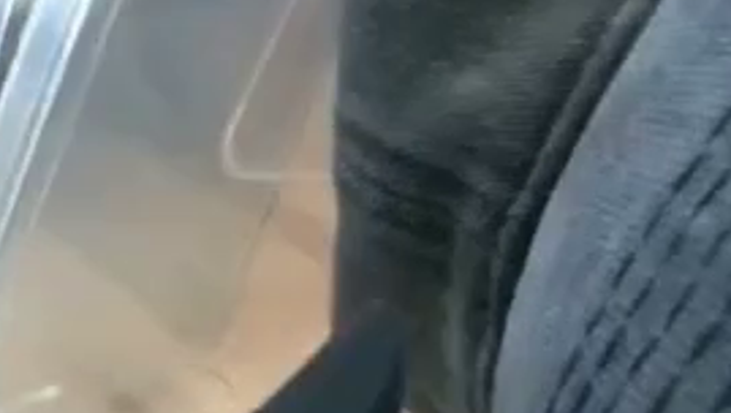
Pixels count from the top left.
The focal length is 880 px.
The distance from the camera to the spot at 289,85 is 0.29 m.
The camera sees the spot at 292,392 at a depth of 0.08 m.
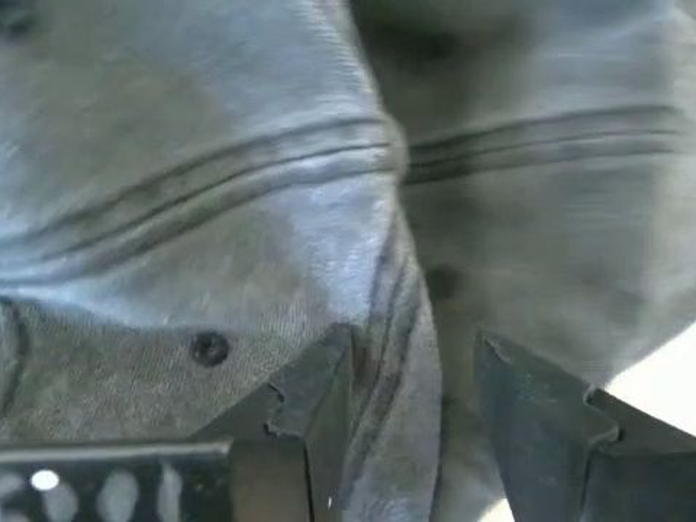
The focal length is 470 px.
The distance from the camera to the spot at 257,335 is 0.12 m.
The camera sees the spot at 216,81 at a depth of 0.12 m.
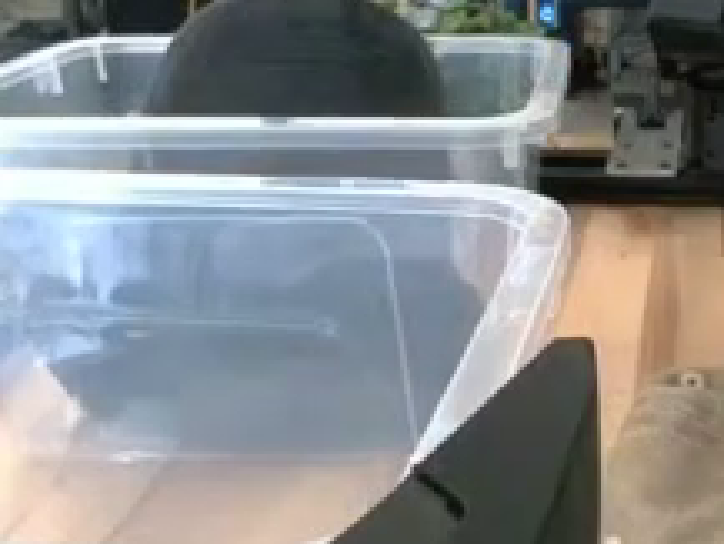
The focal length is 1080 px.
The distance from the camera to the spot at 378,542 is 0.07 m.
The camera sees the spot at 615,38 at a depth of 0.77 m.
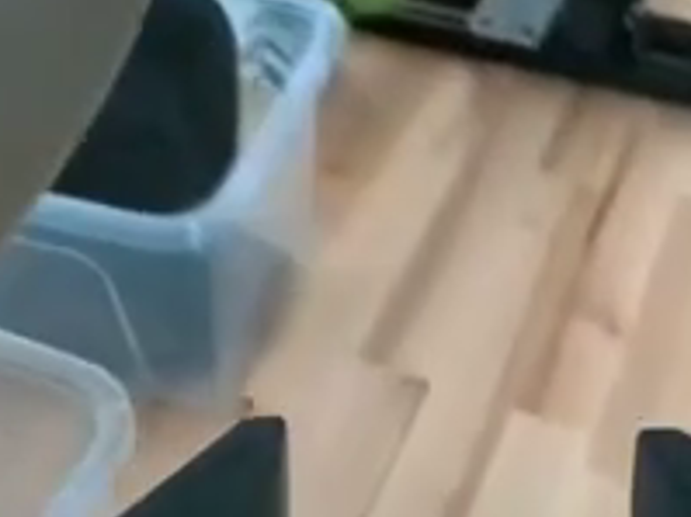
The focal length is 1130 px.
The distance from the camera to the spot at 428,362 is 0.62 m.
The camera sees the spot at 553,185 at a depth of 0.72 m.
